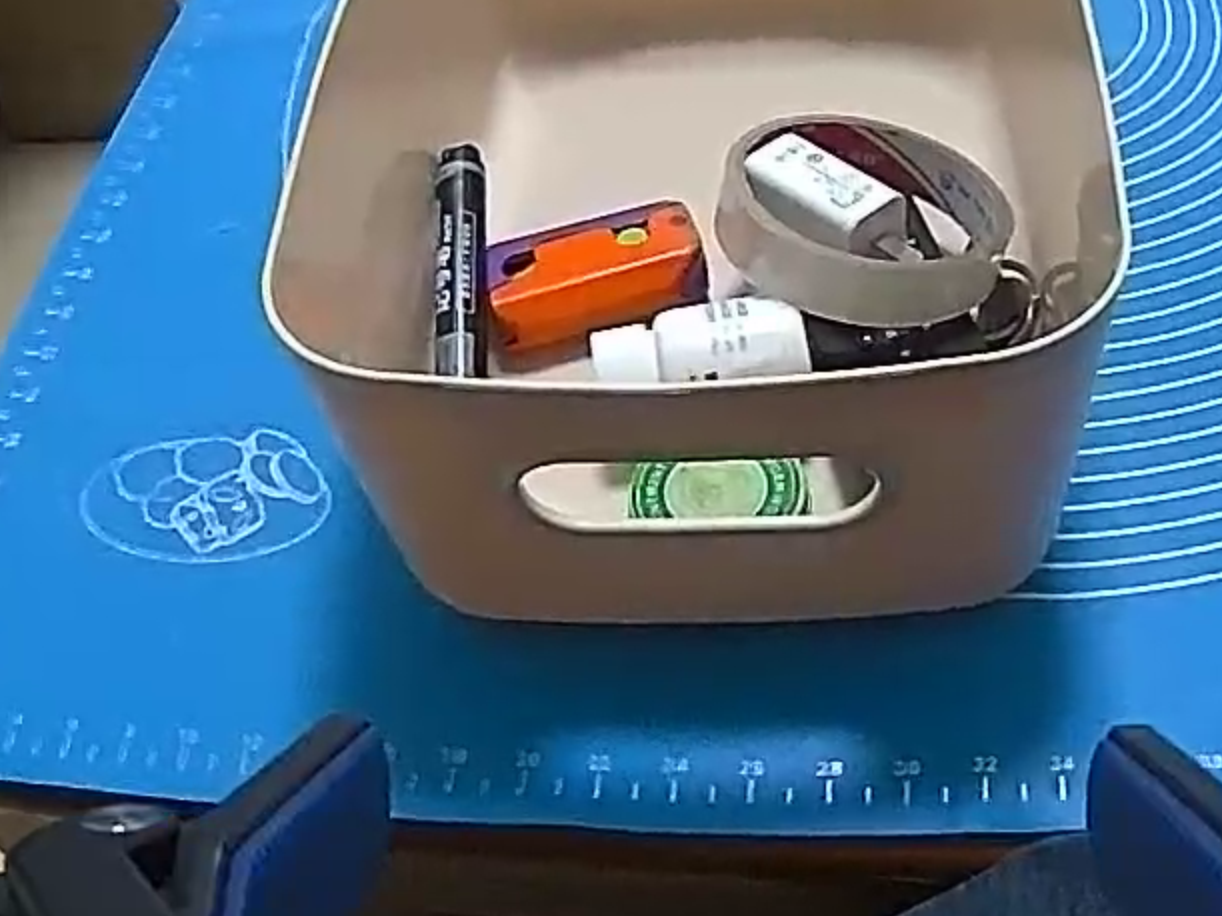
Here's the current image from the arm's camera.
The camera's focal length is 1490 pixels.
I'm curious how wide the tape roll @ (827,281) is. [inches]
Roughly 3.4 in
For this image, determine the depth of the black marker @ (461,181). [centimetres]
Roughly 47.5 cm
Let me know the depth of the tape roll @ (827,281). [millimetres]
Roughly 420 mm
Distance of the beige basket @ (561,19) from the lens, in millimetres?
Roughly 566 mm
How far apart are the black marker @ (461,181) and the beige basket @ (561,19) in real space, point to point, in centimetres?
Roughly 12.1 cm
